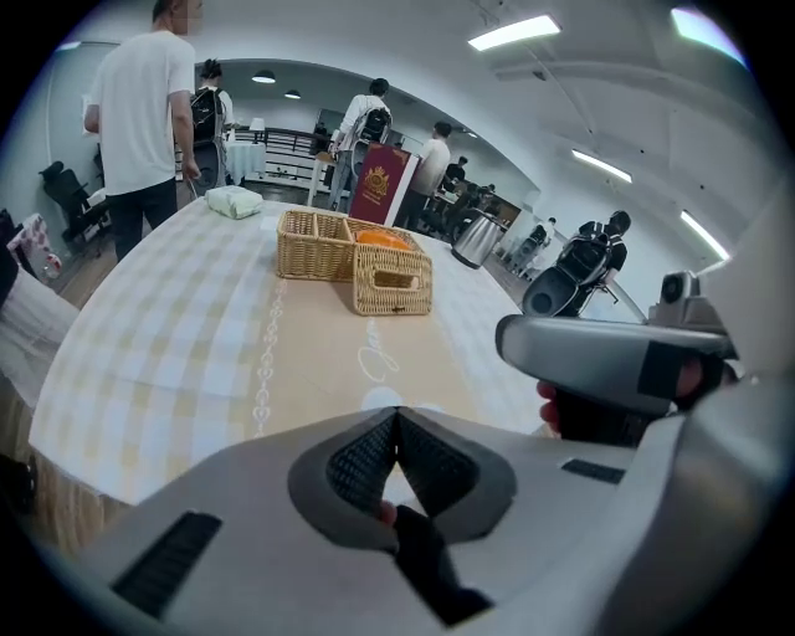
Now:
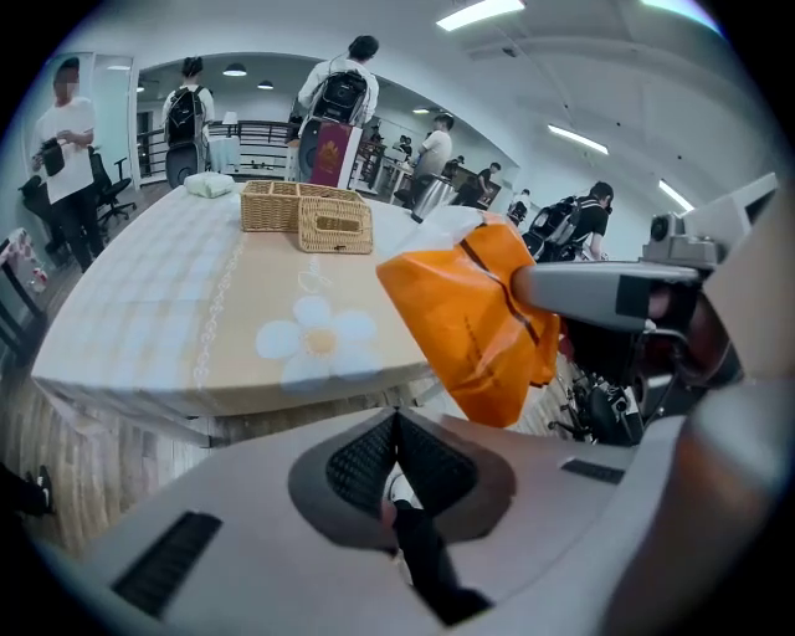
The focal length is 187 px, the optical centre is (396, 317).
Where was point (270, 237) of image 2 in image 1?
[313, 289]
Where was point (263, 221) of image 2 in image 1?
[306, 268]
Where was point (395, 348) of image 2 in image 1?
hidden
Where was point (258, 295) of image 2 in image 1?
[315, 388]
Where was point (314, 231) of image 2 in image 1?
[371, 289]
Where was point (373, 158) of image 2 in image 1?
hidden
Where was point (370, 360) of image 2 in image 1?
hidden
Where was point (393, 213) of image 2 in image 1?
[434, 249]
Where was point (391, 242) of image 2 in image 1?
[443, 293]
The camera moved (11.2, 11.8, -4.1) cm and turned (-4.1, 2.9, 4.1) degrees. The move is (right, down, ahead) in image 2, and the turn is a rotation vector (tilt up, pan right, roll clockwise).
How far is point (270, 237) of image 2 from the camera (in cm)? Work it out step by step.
Same point in image 1: (313, 289)
Lens distortion: too large to triangulate
Estimated depth ≈ 35.9 cm
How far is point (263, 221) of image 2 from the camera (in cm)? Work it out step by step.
Same point in image 1: (306, 268)
Lens distortion: too large to triangulate
Estimated depth ≈ 35.0 cm
